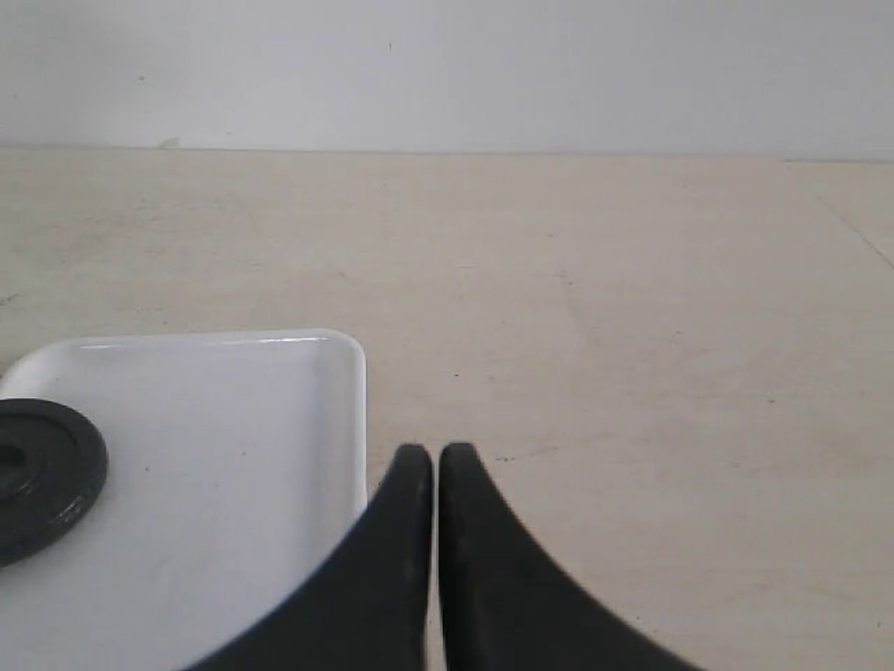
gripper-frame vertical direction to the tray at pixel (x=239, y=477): down
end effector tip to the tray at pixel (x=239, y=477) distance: 241 mm
